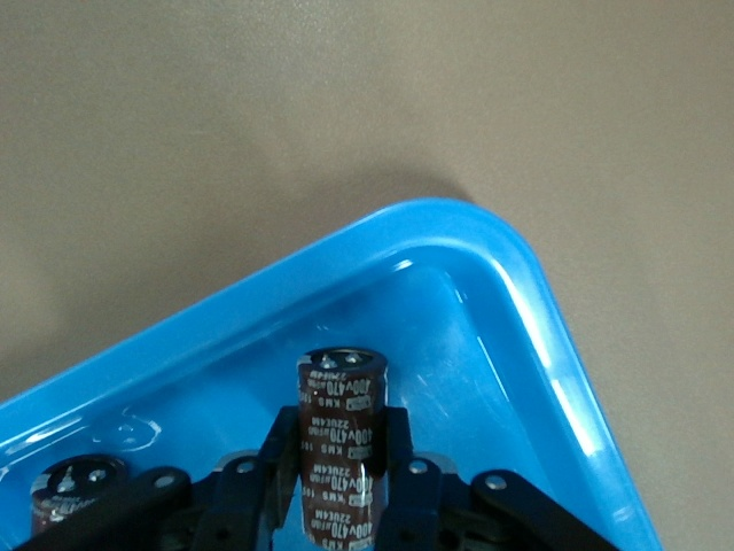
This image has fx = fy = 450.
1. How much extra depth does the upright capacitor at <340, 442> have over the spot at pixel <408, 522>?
~4.9 cm
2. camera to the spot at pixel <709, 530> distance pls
~18.5 cm
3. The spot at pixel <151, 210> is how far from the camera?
~15.9 cm
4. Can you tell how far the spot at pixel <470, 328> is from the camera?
~16.5 cm
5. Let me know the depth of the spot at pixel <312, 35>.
~14.6 cm
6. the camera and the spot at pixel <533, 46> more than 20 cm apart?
No
